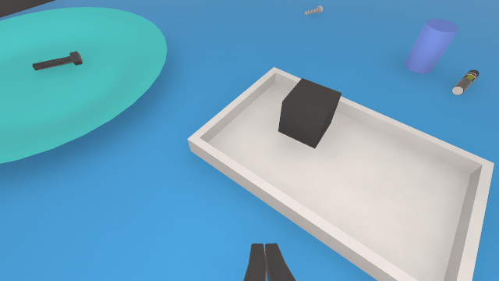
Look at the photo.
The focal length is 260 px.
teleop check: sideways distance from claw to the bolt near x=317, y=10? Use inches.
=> 3.9 inches to the right.
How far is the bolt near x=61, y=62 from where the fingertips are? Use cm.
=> Approx. 30.3 centimetres.
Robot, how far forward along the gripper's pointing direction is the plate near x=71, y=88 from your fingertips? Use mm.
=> Approx. 132 millimetres.
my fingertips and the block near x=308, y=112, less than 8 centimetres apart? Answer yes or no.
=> No.
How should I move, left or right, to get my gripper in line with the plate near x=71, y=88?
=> Left.
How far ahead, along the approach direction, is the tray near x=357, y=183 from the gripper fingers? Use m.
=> Approx. 0.049 metres.
